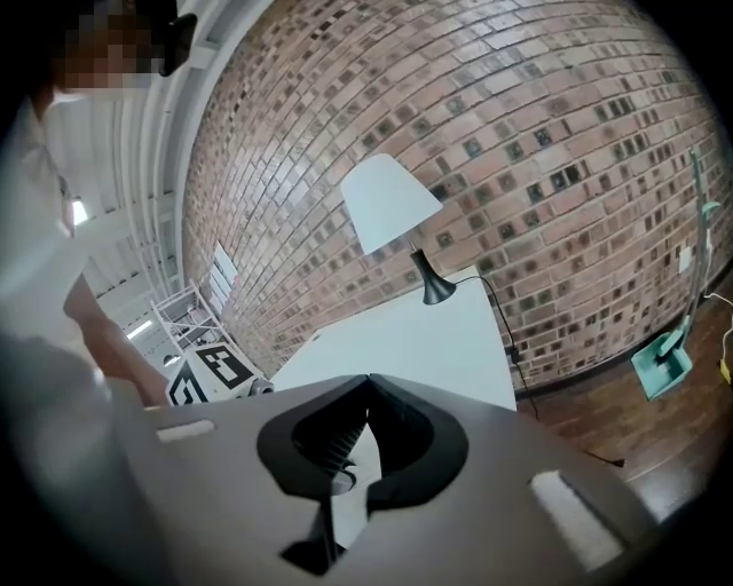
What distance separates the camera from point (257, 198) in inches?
26.90

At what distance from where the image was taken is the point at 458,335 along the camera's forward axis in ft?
0.902

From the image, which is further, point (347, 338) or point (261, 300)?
point (261, 300)

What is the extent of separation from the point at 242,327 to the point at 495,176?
212.7 centimetres

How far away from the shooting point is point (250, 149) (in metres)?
0.570

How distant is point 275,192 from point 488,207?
0.785 meters

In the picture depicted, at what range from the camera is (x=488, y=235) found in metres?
0.414

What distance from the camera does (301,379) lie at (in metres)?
0.489

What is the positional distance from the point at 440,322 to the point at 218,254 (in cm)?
155.9

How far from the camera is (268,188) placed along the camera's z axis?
24.90 inches

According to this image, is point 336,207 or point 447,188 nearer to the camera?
point 447,188

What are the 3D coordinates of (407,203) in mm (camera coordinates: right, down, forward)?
(75, -165, 301)

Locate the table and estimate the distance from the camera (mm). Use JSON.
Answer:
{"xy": [424, 339], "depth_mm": 328}

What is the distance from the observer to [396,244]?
54.0 cm

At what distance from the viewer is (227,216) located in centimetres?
84.1

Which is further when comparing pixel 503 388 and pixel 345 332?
pixel 345 332

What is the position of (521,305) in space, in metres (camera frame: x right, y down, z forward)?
(0.499, 0.048, 0.448)

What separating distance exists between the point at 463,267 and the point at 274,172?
2.647 feet

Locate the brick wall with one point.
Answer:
[550, 150]
